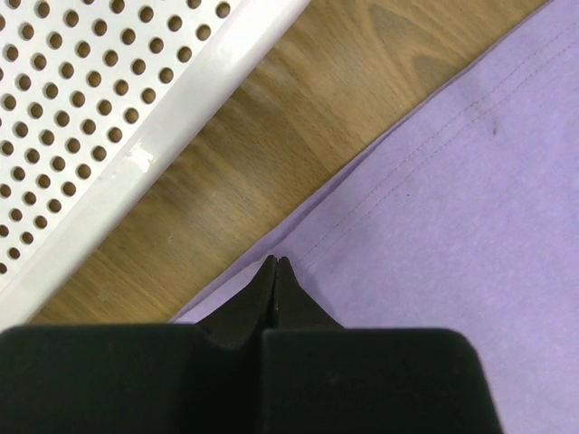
What lateral offset do the fingertips have to make up to be aligned with the cloth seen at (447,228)? Answer: Around 8.0 cm right.
From the tips of the fingers, how far forward along the approach axis is the cloth? Answer: Approx. 2.3 cm.
